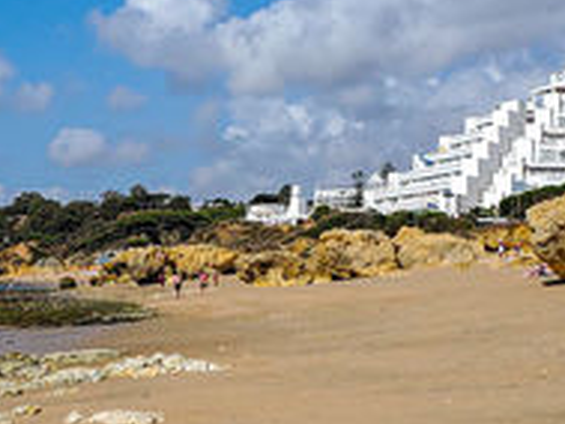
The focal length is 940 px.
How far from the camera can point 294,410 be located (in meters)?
9.96

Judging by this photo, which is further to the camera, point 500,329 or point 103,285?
point 103,285

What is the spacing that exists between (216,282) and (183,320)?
2367 centimetres

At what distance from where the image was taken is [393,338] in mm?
17184

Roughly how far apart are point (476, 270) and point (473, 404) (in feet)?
88.2

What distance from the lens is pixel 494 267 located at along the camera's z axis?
117ft

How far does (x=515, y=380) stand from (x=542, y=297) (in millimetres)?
8989

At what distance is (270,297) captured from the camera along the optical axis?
37219 mm

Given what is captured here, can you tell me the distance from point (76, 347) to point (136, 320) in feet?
29.9

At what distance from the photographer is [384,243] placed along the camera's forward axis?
44044 mm

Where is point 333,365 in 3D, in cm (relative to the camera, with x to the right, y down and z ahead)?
(73, 230, 1404)

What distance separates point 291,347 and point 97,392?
6485 millimetres

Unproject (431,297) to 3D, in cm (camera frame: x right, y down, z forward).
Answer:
(393, 231, 2571)

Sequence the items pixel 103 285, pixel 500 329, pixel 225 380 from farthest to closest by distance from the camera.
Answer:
1. pixel 103 285
2. pixel 500 329
3. pixel 225 380

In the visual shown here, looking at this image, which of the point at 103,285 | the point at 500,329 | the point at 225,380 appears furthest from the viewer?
the point at 103,285

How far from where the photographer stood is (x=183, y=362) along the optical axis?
1543 cm

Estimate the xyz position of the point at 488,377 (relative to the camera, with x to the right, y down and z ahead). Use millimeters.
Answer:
(2349, 1929, 11099)

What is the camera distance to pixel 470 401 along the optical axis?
9.47m

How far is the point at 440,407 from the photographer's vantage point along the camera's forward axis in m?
9.26

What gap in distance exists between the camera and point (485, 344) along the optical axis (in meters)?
14.2

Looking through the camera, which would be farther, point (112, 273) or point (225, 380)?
point (112, 273)

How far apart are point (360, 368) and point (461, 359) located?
4.50 ft

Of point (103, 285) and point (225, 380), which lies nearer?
point (225, 380)
